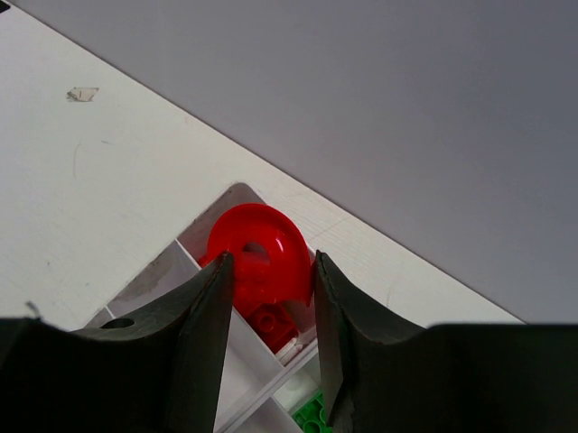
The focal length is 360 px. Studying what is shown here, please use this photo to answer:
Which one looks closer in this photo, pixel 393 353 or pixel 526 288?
pixel 393 353

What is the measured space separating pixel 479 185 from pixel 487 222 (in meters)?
0.040

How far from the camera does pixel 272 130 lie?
1.114 feet

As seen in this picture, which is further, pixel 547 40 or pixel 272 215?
pixel 547 40

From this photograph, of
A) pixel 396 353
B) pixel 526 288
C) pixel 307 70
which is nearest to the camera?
pixel 396 353

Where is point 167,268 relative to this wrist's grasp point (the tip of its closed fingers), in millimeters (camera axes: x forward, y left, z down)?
(64, 67, 12)

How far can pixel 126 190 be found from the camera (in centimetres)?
33.1

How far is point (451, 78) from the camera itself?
21.3 centimetres

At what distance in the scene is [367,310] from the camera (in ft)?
0.285

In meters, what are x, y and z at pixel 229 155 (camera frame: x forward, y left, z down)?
(0.371, 0.062, -0.069)

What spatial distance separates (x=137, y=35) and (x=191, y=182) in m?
0.154

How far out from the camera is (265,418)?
0.262 meters

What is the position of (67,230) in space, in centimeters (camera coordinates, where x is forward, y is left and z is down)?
(30.4, 19.3, 0.8)

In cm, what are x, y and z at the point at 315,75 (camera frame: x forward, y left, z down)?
(26.6, -2.0, -11.1)

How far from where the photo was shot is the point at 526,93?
0.197 metres

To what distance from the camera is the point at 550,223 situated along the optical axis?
0.250 metres

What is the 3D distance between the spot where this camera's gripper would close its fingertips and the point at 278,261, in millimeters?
15

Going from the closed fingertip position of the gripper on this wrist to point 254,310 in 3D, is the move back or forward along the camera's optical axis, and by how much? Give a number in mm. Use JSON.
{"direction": "forward", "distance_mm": 40}

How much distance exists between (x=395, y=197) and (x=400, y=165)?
0.039m

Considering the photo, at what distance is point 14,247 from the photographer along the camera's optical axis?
29.0cm

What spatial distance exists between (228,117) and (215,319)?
0.955ft

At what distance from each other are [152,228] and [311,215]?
0.151 meters

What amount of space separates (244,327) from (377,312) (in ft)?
0.389

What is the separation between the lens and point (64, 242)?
11.78 inches

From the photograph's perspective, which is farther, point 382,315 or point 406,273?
point 406,273

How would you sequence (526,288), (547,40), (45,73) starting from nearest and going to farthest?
(547,40) < (526,288) < (45,73)

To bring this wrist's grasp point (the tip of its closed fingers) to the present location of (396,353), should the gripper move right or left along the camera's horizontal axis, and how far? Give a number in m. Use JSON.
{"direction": "right", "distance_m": 0.020}
